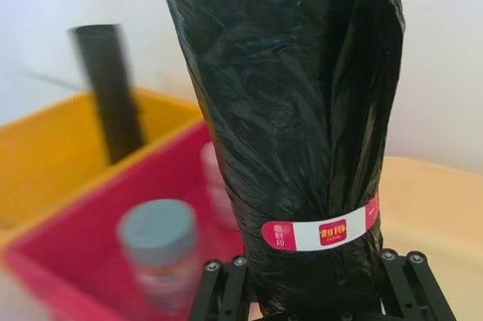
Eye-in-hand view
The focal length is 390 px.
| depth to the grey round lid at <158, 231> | 10.5 inches |
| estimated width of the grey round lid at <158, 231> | 1.9 inches |
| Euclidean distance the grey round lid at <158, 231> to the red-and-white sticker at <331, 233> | 7.7 inches |
